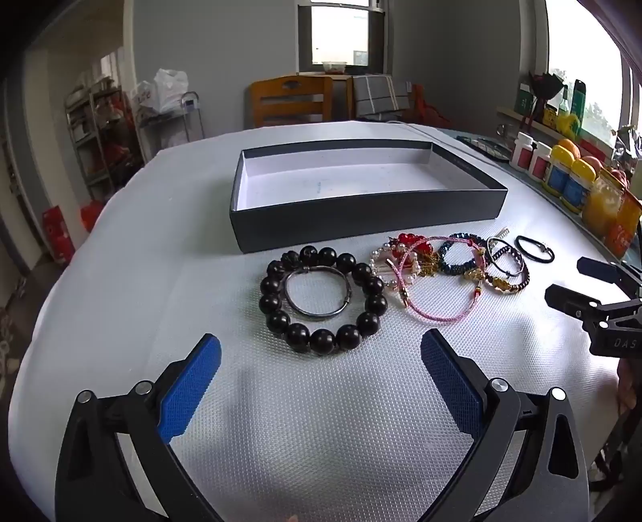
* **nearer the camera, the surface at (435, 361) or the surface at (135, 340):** the surface at (435, 361)
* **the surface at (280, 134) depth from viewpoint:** 504 mm
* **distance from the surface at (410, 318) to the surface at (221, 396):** 127 mm
